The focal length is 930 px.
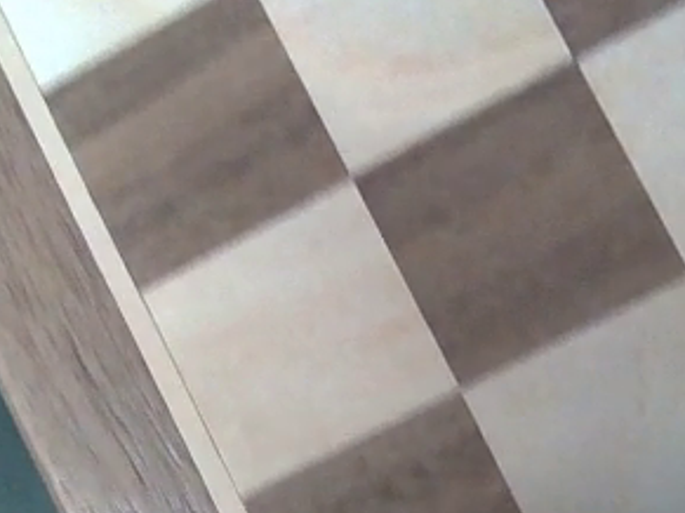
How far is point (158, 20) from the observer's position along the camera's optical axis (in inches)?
4.87

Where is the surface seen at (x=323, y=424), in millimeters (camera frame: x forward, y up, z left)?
(114, -21, 2)

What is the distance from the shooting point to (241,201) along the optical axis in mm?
119

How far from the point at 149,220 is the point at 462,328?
0.042 metres

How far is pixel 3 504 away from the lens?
143 mm

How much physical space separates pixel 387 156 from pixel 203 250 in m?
0.026

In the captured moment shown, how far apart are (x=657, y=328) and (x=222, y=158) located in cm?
5.8

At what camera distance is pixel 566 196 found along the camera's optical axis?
114 millimetres

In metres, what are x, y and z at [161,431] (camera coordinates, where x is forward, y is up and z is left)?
(0.116, -0.022, 0.023)

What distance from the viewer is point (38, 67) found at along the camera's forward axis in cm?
12.5

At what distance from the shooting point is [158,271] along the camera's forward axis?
0.390 feet

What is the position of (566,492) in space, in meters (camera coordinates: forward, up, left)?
(0.109, -0.029, -0.027)

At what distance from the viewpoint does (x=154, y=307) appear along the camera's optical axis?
11.8 centimetres

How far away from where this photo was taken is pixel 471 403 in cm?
11.2

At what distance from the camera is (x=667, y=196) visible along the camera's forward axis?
11.2 cm

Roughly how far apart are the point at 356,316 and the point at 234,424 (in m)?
0.021

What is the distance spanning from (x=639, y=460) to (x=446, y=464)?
0.023m
